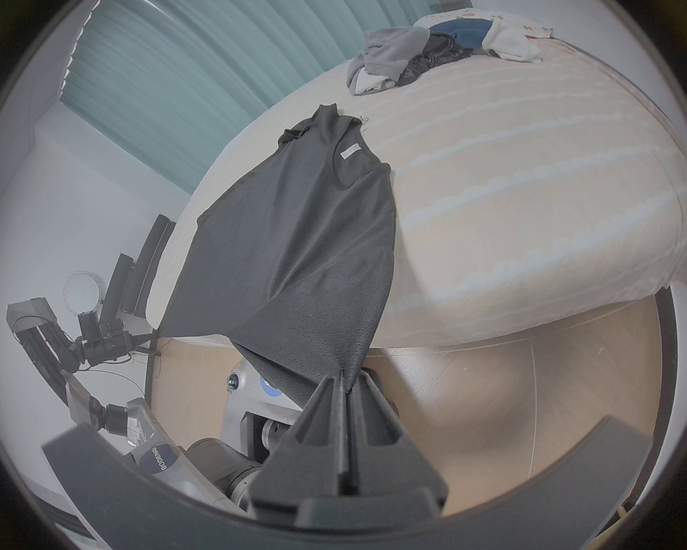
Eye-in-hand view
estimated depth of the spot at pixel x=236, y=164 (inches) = 25.8
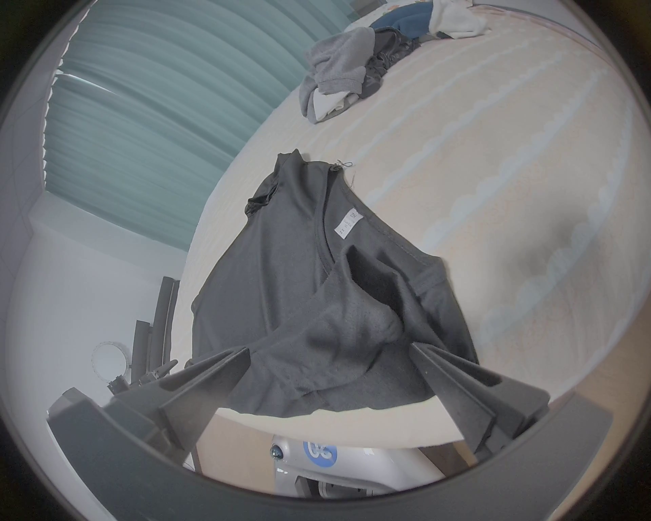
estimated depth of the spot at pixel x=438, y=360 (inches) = 2.6
